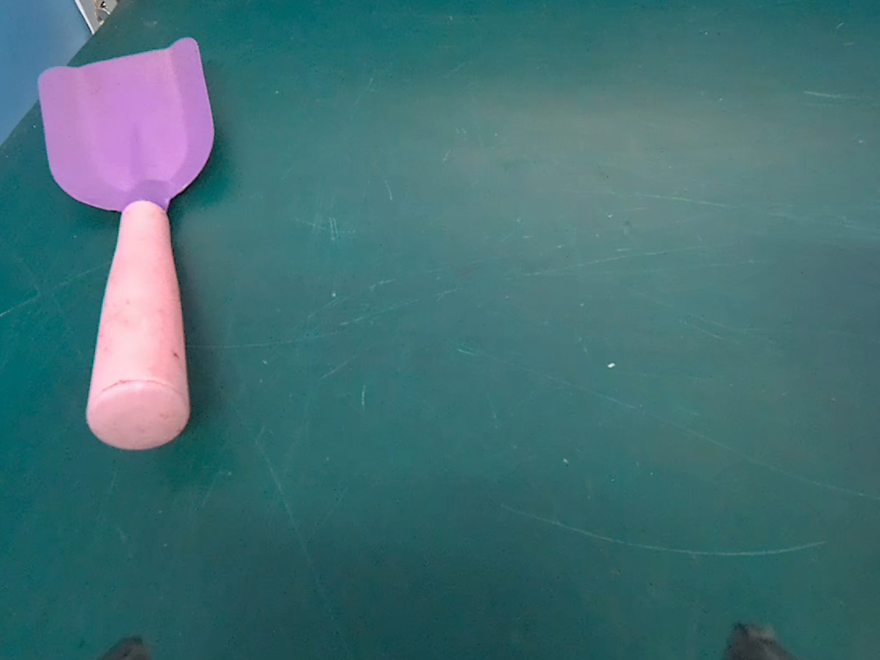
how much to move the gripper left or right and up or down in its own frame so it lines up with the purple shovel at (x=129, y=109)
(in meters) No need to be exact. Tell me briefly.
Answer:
It's 0.12 meters left and 0.05 meters up.
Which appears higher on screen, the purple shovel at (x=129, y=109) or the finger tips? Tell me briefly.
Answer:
In the image, the purple shovel at (x=129, y=109) appears higher than the finger tips.
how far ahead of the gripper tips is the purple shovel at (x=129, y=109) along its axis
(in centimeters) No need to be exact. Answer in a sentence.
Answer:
Moving straight along its axis, the tool tip reaches the level of the purple shovel at (x=129, y=109) after 18 centimeters.
